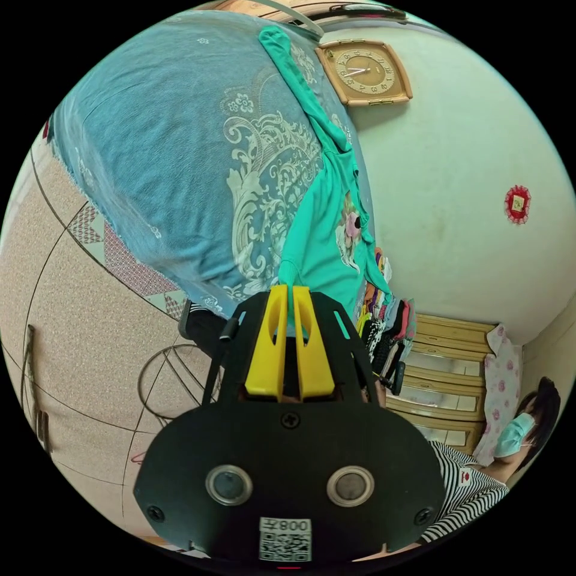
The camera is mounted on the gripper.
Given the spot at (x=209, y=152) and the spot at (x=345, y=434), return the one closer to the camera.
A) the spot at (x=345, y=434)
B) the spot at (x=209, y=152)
A)
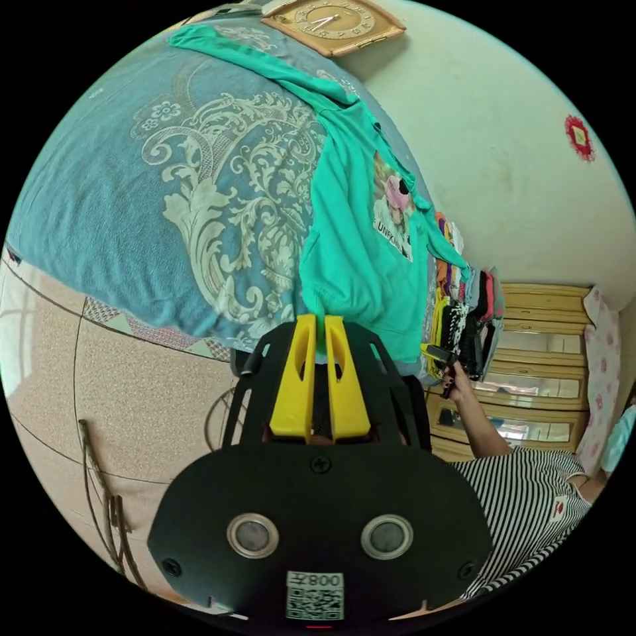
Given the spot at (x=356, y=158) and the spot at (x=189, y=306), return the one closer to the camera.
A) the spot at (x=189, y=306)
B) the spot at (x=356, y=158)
A)
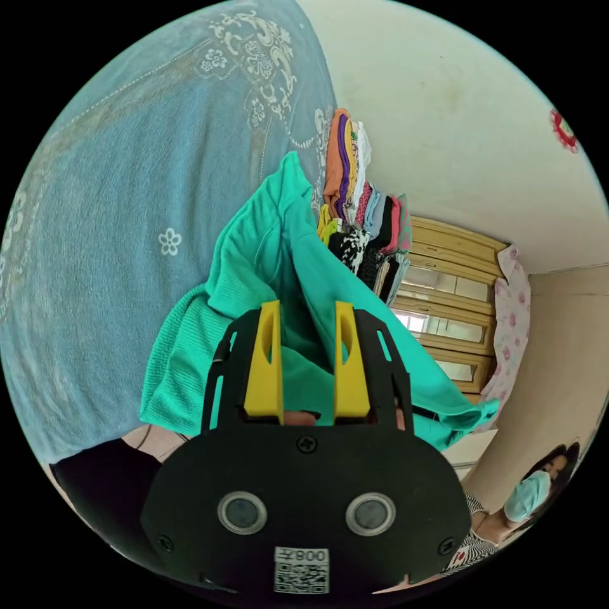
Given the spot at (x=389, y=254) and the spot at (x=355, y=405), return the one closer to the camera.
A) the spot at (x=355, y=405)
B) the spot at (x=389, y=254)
A)
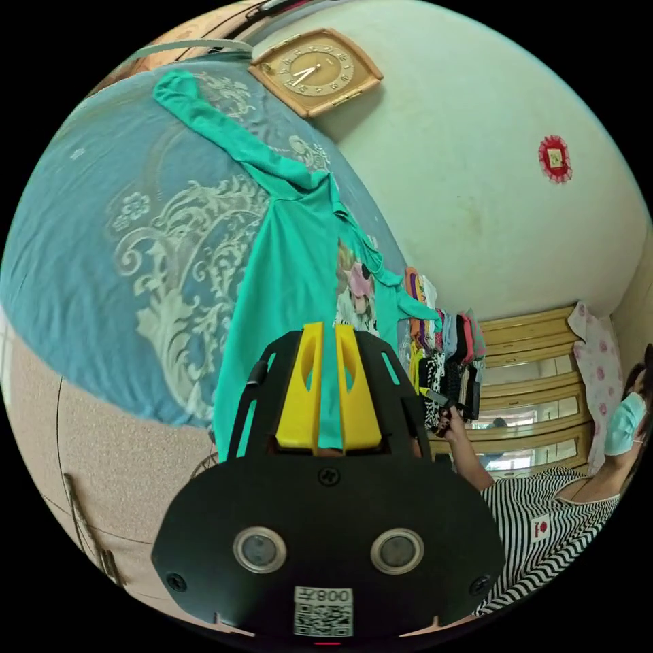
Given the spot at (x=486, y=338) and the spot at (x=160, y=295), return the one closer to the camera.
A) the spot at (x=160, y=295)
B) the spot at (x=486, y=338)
A)
